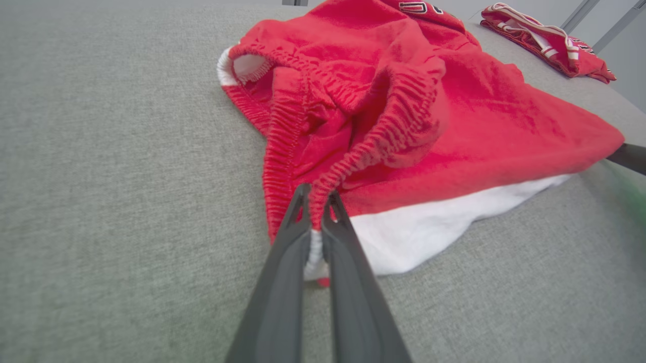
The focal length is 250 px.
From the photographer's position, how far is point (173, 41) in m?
0.20

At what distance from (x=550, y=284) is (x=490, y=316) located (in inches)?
2.11

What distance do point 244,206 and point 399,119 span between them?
0.279 ft

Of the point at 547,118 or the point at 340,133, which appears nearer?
the point at 340,133

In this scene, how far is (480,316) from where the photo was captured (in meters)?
0.12

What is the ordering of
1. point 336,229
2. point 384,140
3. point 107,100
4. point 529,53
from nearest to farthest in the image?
point 336,229
point 384,140
point 107,100
point 529,53

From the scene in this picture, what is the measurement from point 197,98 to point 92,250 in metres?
0.10

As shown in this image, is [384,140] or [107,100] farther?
[107,100]

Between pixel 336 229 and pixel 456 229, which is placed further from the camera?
pixel 456 229

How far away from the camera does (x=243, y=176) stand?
0.14m

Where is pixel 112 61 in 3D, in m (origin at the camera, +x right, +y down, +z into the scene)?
(-0.151, -0.080, 0.172)

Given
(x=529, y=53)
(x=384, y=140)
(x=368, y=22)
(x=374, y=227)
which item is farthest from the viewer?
(x=529, y=53)

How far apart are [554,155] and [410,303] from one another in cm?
16.5

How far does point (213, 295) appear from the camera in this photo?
102mm

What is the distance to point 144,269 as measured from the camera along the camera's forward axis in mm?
101

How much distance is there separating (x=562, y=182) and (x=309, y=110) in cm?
21.1

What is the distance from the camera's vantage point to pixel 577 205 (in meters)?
0.18

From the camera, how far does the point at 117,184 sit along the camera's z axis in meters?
0.12

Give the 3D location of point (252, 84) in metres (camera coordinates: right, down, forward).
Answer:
(-0.046, -0.058, 0.162)

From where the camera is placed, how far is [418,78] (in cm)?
10.4

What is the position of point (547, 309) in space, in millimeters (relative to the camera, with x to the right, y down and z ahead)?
(129, 79, 134)

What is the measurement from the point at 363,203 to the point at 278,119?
0.206 ft

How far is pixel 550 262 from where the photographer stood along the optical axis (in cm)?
15.0
